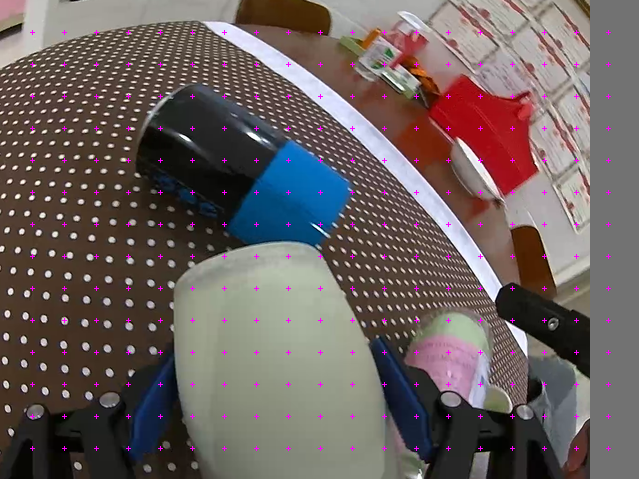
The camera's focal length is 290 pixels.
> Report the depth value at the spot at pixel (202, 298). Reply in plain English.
About 3.5 inches.
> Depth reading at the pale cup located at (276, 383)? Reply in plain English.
I'd say 2.8 inches.
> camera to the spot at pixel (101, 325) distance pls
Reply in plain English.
Maybe 4.2 inches.
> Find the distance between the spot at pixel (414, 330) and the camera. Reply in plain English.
I'd say 8.5 inches.
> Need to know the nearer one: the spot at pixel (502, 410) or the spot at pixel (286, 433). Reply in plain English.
the spot at pixel (286, 433)
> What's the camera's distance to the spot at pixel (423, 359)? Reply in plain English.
It's 6.3 inches away.
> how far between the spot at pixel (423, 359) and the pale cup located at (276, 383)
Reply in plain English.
5.2 inches or so.
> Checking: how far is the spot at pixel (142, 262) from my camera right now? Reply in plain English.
It's roughly 5.3 inches from the lens.
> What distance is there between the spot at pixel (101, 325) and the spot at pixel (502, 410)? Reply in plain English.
10.5 inches or so.
